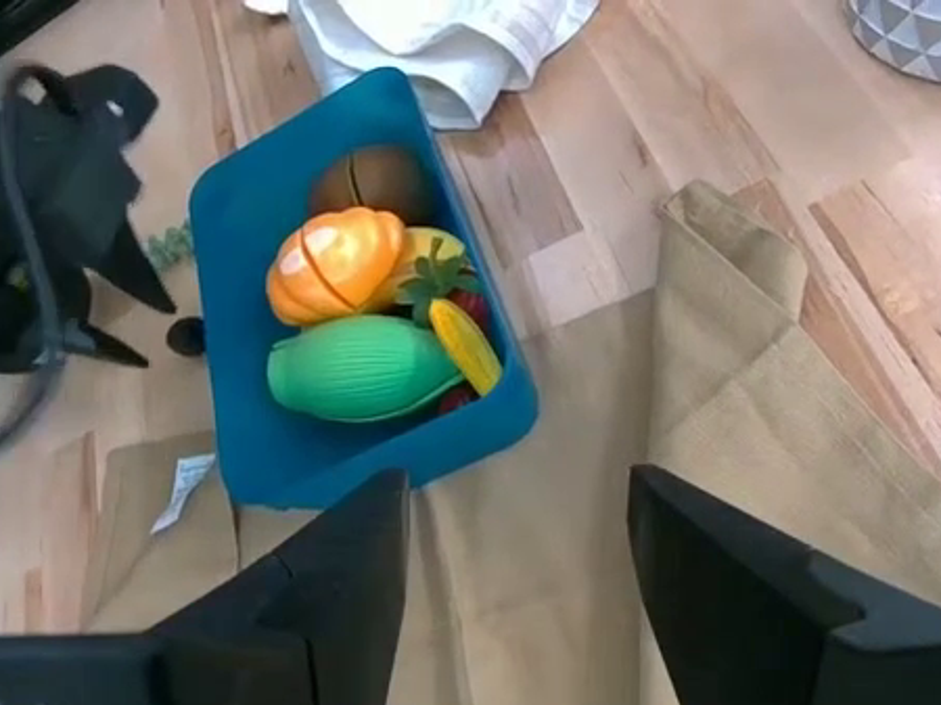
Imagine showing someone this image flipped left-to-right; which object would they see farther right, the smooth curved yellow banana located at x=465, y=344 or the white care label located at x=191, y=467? The white care label.
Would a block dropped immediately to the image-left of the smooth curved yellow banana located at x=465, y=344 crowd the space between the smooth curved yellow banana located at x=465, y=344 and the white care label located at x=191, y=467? Yes.
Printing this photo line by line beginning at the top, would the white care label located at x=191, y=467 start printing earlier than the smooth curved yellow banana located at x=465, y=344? No.
